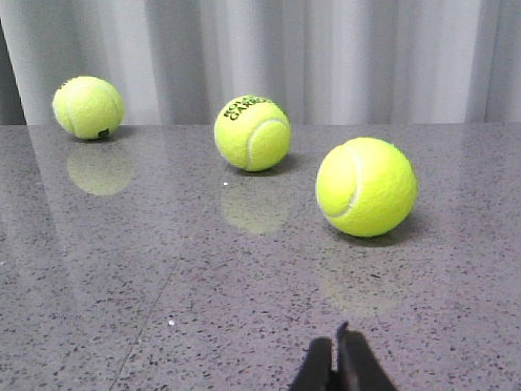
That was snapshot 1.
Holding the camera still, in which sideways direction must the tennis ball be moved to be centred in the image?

Left.

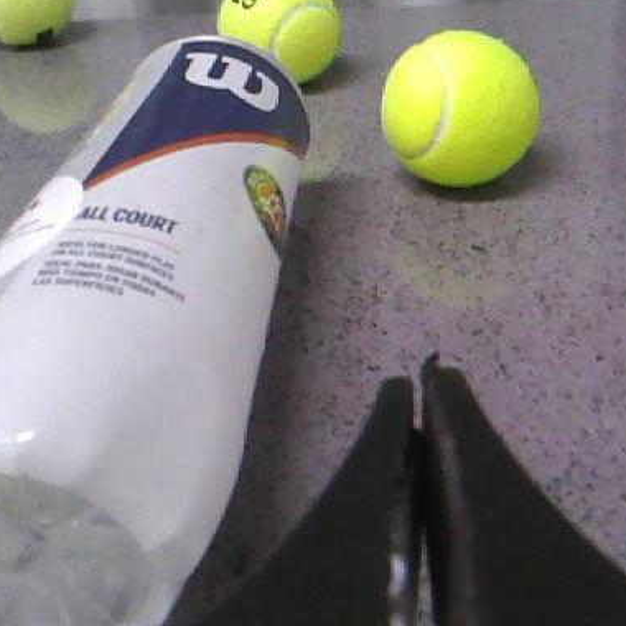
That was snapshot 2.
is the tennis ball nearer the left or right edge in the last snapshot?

Right.

